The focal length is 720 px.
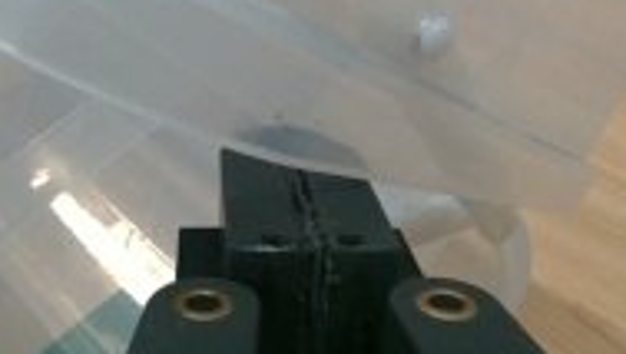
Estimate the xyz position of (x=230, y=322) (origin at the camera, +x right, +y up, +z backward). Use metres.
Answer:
(-0.008, -0.014, -0.071)

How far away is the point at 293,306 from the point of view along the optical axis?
0.084m

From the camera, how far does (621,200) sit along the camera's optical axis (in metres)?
0.333

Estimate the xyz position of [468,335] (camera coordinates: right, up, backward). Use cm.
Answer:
(1.5, -1.5, -7.2)

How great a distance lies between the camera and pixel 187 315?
7.2cm

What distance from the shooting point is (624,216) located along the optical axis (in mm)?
328

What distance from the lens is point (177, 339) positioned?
0.068 metres

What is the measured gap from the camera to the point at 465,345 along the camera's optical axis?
70 mm

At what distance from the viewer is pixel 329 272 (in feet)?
0.276

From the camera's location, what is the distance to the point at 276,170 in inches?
4.62

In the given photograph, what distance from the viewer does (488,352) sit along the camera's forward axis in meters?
0.069
